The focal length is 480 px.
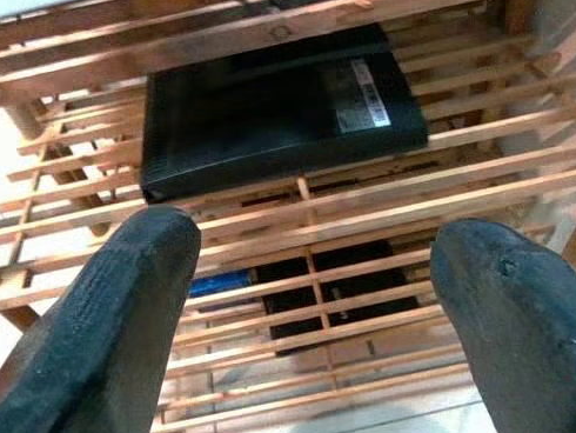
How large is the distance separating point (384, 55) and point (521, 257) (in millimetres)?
432

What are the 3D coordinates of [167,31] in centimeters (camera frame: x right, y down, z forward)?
(-7.0, -10.7, 26.8)

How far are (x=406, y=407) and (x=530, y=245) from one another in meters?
0.76

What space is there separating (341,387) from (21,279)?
0.53 metres

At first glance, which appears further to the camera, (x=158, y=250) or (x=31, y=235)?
(x=31, y=235)

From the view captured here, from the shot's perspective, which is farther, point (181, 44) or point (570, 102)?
point (570, 102)

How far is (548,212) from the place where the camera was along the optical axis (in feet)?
1.89

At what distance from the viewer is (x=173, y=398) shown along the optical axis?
758mm

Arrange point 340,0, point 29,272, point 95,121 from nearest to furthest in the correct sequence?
point 340,0, point 29,272, point 95,121

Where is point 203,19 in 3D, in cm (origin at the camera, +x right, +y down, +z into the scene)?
(-4.9, -11.4, 26.8)

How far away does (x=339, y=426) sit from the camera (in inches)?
29.93

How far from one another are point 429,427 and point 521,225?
0.35 meters

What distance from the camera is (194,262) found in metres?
0.11

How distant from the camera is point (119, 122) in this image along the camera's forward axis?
550mm

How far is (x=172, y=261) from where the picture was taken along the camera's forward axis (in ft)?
0.28

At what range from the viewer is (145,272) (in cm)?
7.1

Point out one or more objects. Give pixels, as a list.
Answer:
- black box (281,102)

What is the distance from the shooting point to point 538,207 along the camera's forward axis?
594 mm
